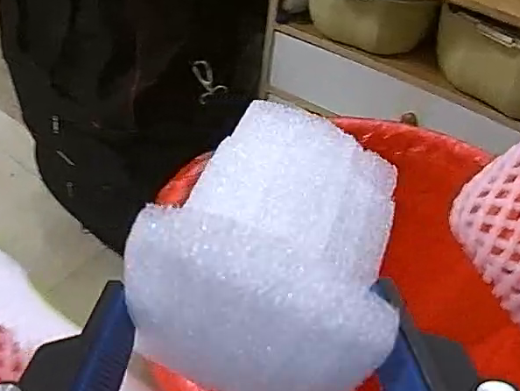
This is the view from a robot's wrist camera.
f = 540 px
> Estimate depth: the white foam block. Answer in a sentence.
Seen from the camera, the white foam block lies at a depth of 0.100 m.
> Does the white foam block have a width larger than 0.1 m?
Nope
